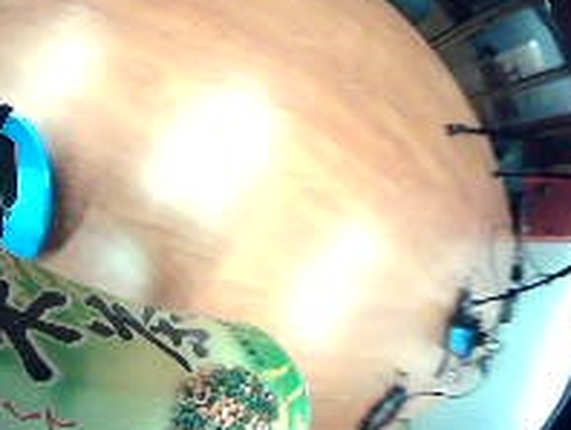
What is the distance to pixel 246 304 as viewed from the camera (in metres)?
0.28

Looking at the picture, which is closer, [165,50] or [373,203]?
[165,50]

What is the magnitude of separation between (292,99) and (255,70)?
0.07 m

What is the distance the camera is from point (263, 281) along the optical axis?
285 millimetres

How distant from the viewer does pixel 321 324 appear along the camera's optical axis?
326mm

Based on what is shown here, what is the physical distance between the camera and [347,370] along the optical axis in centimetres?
36.1

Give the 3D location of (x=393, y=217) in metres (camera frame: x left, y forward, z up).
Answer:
(-0.203, 0.400, -0.007)

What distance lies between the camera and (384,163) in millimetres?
388

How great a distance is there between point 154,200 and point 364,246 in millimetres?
324

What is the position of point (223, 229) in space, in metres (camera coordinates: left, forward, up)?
(0.075, 0.259, -0.018)

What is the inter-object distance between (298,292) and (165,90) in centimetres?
32.8

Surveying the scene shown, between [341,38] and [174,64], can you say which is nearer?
[174,64]

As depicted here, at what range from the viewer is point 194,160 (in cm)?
24.2

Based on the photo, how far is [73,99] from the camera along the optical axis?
0.539 feet

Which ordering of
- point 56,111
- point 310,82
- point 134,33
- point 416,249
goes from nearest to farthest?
point 56,111 < point 134,33 < point 310,82 < point 416,249

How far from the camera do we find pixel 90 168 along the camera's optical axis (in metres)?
0.19

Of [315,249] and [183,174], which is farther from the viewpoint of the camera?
[315,249]

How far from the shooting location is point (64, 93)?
157 millimetres

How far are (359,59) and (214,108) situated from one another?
0.33 meters

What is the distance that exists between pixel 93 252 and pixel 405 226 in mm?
514

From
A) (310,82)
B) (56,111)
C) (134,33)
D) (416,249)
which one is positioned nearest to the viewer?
(56,111)

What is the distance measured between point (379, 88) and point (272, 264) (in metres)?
0.40

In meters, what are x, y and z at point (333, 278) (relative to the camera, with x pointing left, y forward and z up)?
(-0.075, 0.334, -0.096)
